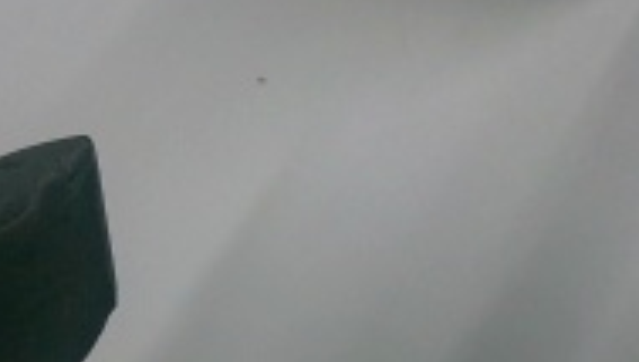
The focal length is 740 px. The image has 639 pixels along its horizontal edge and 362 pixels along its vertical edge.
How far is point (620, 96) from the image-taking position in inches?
6.07

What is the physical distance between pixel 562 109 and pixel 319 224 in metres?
0.059

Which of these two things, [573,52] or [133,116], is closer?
[573,52]

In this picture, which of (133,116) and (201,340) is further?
(133,116)

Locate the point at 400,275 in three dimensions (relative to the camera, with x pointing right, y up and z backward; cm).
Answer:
(1.7, -1.9, -14.9)

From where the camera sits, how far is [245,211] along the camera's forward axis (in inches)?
6.72

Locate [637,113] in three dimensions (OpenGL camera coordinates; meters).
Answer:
(0.068, 0.014, -0.150)

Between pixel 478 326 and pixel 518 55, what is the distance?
0.067 meters

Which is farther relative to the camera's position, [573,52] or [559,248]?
[573,52]

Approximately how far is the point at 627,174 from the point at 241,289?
0.276ft

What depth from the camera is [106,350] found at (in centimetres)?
16.3

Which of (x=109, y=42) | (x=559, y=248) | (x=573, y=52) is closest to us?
(x=559, y=248)

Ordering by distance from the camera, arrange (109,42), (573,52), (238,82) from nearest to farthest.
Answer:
(573,52) < (238,82) < (109,42)

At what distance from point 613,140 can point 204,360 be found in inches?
3.80

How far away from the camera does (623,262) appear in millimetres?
134

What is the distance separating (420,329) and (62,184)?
0.261ft

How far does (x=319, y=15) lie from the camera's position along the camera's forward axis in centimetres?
19.7

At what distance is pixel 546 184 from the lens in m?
0.149

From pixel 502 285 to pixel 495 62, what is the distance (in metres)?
0.057

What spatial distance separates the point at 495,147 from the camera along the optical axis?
0.158m

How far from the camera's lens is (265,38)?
19.9 cm

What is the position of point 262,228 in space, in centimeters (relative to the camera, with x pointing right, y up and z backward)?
(-1.2, -1.1, -16.7)

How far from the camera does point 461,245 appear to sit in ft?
0.486
